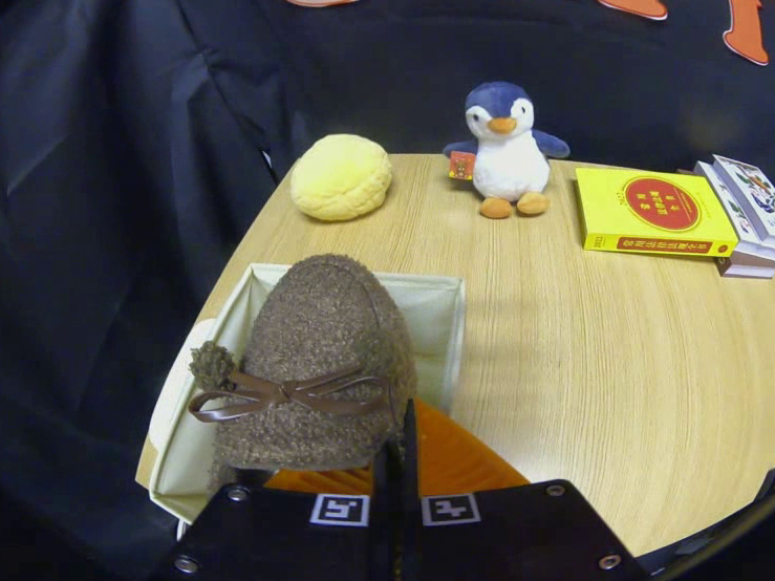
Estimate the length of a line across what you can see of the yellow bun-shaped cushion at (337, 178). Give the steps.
Real size ≈ 16.4 cm
Edges: (288, 178), (392, 178)
Size in the image = 392 - 288 = 104 px
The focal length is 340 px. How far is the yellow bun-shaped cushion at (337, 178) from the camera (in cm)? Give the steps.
Distance from the camera = focal length * real size / size in the image = 340 * 16.4 / 104 = 53.6 cm
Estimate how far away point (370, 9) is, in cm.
50.5
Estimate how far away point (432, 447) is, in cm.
10.2
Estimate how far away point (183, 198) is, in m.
0.750
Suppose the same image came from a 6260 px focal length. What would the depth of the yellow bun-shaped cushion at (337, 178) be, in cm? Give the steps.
Distance from the camera = focal length * real size / size in the image = 6260 * 16.4 / 104 = 987.2 cm
